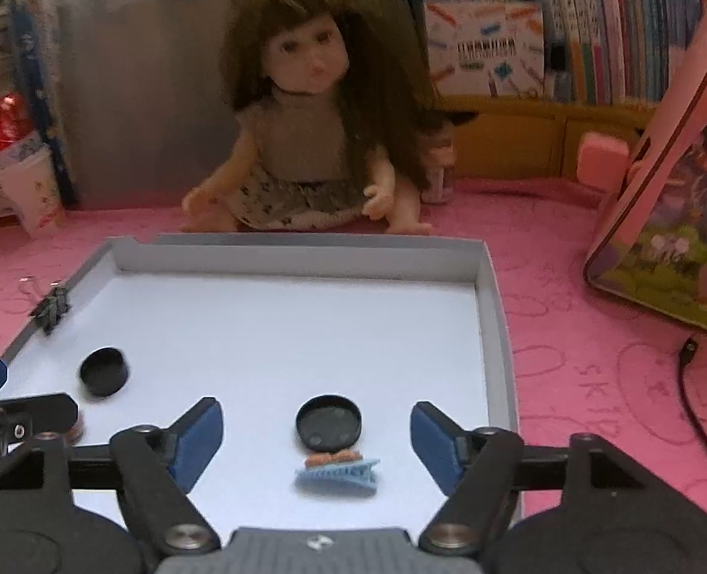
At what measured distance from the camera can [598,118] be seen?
0.39m

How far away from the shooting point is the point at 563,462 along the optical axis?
0.08 meters

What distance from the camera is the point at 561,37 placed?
0.36m

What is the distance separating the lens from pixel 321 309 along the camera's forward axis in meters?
0.30

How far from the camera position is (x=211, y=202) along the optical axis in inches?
14.54

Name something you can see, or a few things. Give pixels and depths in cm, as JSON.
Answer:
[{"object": "doll", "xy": [308, 126], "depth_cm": 35.5}, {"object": "black binder clip", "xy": [52, 304], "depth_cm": 26.9}, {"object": "black cap", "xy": [103, 372], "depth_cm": 24.6}, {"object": "shallow white tray", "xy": [497, 337], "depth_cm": 23.6}]

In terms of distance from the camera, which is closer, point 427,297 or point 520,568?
point 520,568

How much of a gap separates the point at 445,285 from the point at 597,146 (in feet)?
0.51

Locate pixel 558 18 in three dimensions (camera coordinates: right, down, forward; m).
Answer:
(0.205, -0.261, 0.350)

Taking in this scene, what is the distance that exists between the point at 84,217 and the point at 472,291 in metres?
0.43

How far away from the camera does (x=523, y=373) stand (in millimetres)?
246

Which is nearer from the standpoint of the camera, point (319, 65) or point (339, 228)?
point (319, 65)

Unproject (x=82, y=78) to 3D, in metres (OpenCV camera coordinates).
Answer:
(-0.308, -0.245, 0.412)

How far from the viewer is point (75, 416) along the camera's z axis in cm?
17.5

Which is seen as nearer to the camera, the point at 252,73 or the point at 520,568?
the point at 520,568

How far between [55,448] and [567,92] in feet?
1.56

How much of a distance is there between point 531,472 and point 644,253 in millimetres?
250

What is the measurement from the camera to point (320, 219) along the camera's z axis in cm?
37.6
